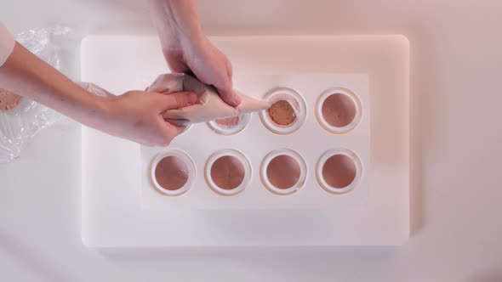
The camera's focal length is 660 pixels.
> Roughly how long would you say the white cutting board is? Use millimetres. Just the number.
438
> Length of the white silicone mold seen at (272, 145) (longest side)? Use millimetres. Just the number.
312
> Would you say the piping bag seen at (203, 100) or the white cutting board is farther from the camera?
white cutting board
> How far into the scene is the white silicone mold seen at (272, 145), counting from the camera? Use millimetres. Just the number.
869
